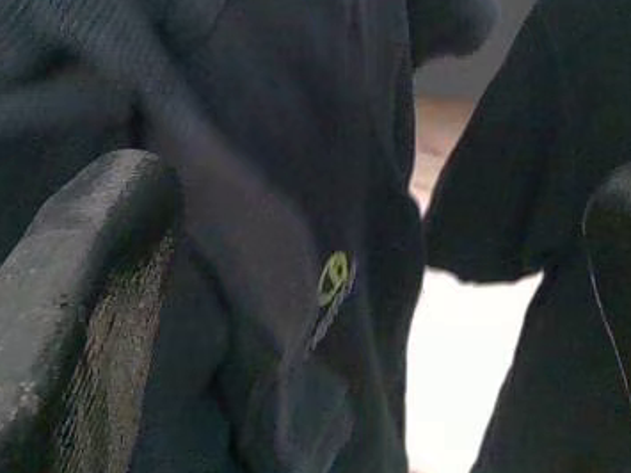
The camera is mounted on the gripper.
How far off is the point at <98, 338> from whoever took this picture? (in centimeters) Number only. 6.9
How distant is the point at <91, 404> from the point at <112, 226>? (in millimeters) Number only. 20
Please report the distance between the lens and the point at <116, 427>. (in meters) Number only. 0.075
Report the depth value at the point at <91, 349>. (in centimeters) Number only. 6.7
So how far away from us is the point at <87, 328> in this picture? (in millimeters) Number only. 67
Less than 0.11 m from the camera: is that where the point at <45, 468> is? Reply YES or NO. YES
